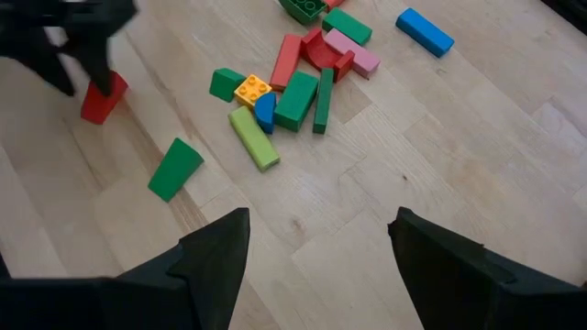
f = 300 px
Q: What's the remaining forward stroke to the green block located at (182, 160)? Answer in a sentence.
A: The approach depth from the fingertips to the green block located at (182, 160) is about 8.1 inches.
Q: What's the remaining forward stroke to the yellow studded square located at (253, 87)? Answer in a sentence.
A: The approach depth from the fingertips to the yellow studded square located at (253, 87) is about 10.1 inches.
Q: What's the remaining forward stroke to the blue block located at (413, 23)? Answer in a sentence.
A: The approach depth from the fingertips to the blue block located at (413, 23) is about 12.9 inches.
Q: Is the yellow studded square located at (253, 87) on the gripper's right or left side? Answer in a sentence.
A: In the photo, the yellow studded square located at (253, 87) is found to the left of the gripper.
Q: To center the gripper on the blue block located at (413, 23), go left or right? Answer in a sentence.
A: The lateral correction needed for the blue block located at (413, 23) is to the right.
Q: left or right of the jaws: the green block located at (182, 160)
Answer in a sentence.
A: Relative to the end effector, the green block located at (182, 160) falls on the left.
